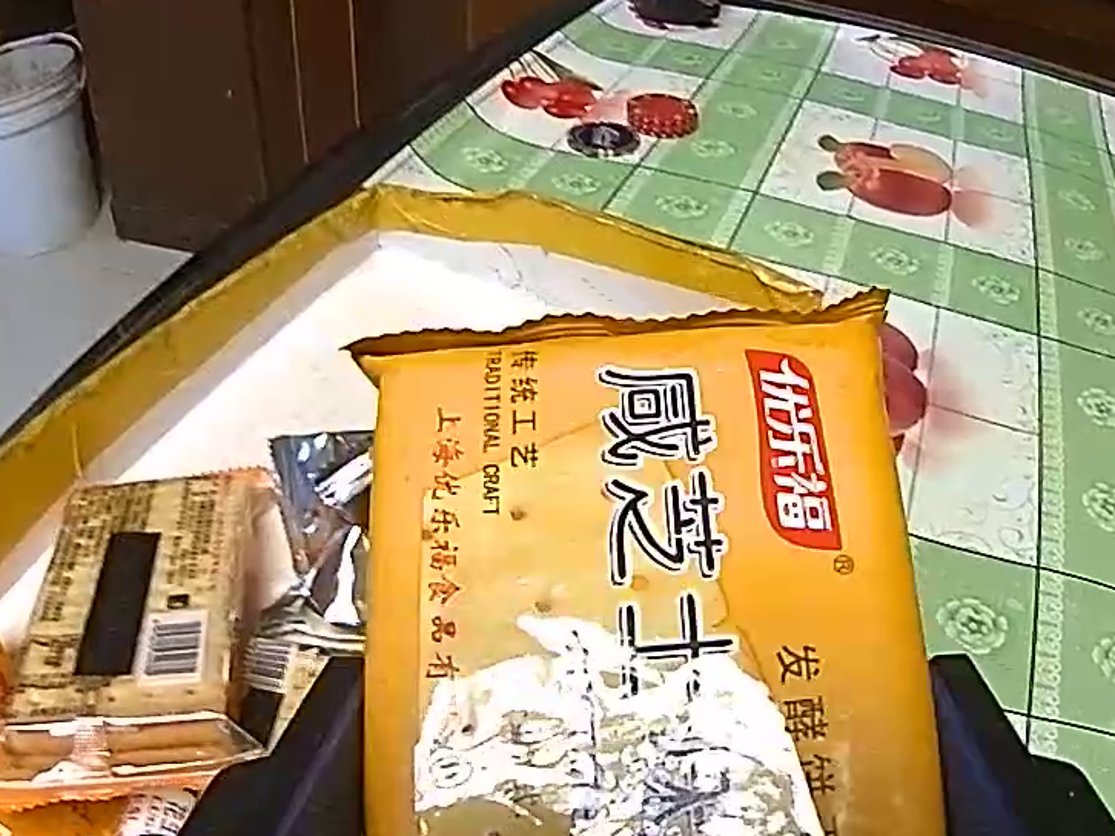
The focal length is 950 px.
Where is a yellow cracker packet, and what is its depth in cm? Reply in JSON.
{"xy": [655, 756], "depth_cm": 9.9}
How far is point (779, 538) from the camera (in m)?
0.113
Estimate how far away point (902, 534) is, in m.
0.115
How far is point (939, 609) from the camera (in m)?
0.271
